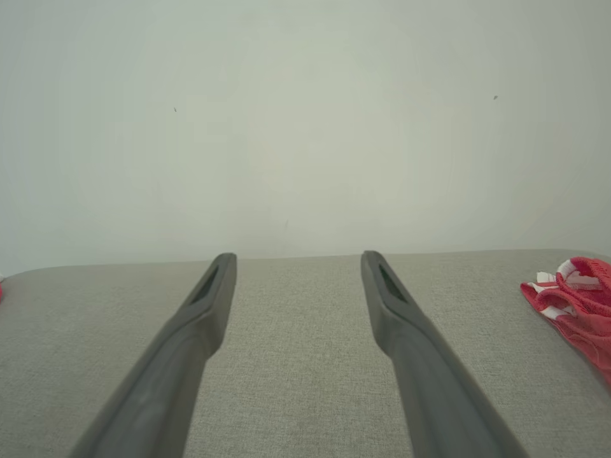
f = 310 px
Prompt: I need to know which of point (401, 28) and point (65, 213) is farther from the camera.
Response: Point (65, 213) sits farther back.

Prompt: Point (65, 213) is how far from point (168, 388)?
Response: Just about 88.0 centimeters.

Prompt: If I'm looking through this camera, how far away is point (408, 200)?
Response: The camera is 59.4 centimeters from point (408, 200).

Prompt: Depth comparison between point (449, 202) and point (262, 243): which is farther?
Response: The farther one is point (262, 243).

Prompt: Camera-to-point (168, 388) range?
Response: 6.3 centimeters from the camera.

